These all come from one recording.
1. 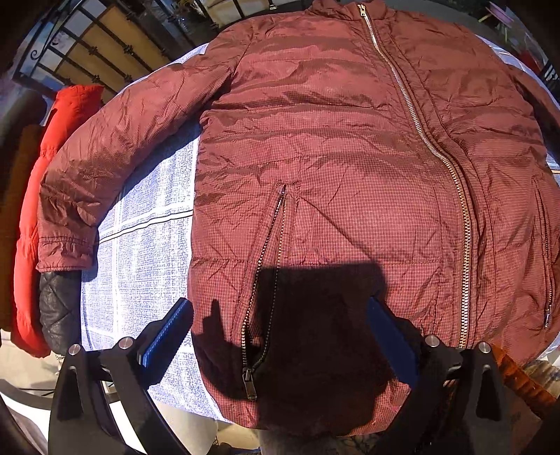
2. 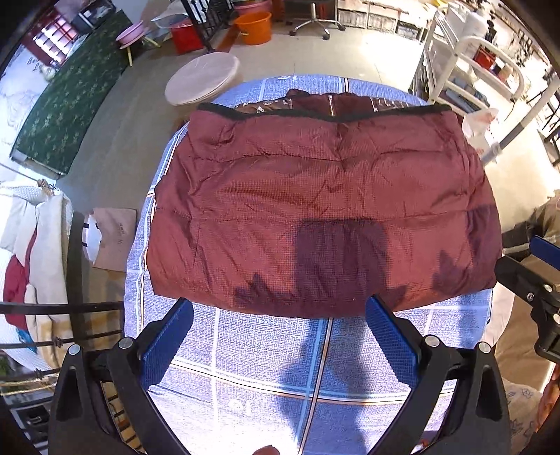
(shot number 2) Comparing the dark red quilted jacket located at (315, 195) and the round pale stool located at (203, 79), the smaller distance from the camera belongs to the dark red quilted jacket.
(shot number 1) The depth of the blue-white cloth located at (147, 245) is 23.9 cm.
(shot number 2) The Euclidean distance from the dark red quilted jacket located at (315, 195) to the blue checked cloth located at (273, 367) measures 22.7 cm.
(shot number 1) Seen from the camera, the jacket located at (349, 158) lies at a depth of 15.6 cm.
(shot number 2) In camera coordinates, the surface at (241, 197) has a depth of 23.9 cm.
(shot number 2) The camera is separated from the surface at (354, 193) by 22.2 cm.
